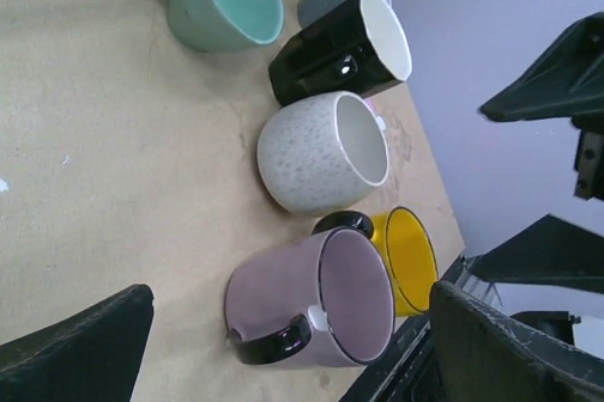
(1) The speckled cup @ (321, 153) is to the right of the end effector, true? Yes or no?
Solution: yes
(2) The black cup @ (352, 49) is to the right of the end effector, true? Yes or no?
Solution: yes
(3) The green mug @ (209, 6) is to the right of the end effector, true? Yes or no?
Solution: no
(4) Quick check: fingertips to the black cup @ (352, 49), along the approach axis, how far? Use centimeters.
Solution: 26.4 cm
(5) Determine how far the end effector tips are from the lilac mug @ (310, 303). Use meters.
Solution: 0.122 m
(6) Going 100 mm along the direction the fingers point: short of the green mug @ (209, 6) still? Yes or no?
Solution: yes
